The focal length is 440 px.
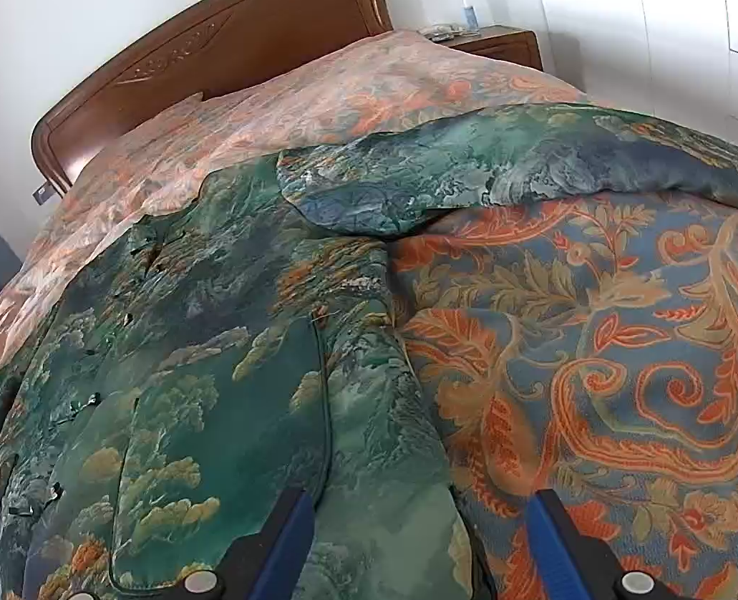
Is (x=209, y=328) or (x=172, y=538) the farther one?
(x=209, y=328)

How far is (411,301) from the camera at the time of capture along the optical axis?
0.29 m

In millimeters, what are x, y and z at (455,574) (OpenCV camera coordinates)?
(24, 80, 110)

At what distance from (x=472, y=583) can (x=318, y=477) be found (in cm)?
7.1

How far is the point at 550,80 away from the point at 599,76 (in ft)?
5.44

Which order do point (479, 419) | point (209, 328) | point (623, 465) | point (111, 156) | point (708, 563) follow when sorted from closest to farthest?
point (708, 563)
point (623, 465)
point (479, 419)
point (209, 328)
point (111, 156)

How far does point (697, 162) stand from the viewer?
23.7 centimetres

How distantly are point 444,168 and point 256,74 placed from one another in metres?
1.77

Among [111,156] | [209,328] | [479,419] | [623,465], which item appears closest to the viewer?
[623,465]

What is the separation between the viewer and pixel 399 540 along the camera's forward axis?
0.12 m

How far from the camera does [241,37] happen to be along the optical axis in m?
1.65

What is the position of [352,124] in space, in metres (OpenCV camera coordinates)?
(-0.026, -0.238, 0.566)

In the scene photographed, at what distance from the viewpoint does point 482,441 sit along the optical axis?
0.620ft

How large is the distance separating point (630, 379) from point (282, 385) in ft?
0.55

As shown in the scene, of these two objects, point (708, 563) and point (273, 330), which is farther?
point (273, 330)

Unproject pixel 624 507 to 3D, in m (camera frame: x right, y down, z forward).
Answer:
(0.095, 0.074, 0.131)

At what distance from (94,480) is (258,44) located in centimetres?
194.2

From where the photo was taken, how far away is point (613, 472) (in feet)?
0.48

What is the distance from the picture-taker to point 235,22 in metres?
1.61

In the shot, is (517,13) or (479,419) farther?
(517,13)

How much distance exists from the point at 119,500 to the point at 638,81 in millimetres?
1984

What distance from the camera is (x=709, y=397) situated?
15.2 centimetres

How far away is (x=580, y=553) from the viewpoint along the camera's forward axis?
0.237ft
